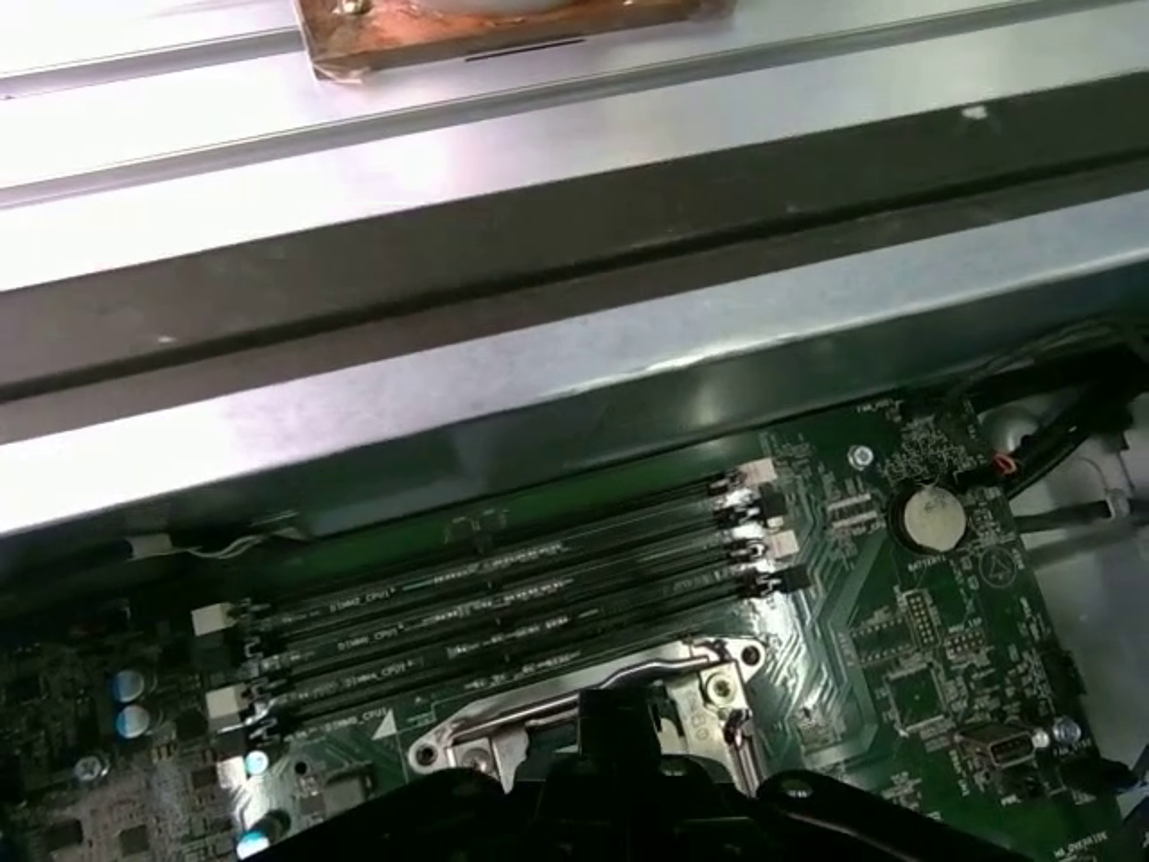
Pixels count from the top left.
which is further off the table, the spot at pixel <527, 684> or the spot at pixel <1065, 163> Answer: the spot at pixel <1065, 163>
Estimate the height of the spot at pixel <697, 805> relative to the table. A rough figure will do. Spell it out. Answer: four inches
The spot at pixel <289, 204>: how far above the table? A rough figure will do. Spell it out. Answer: zero inches
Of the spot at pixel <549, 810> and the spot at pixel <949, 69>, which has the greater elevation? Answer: the spot at pixel <549, 810>
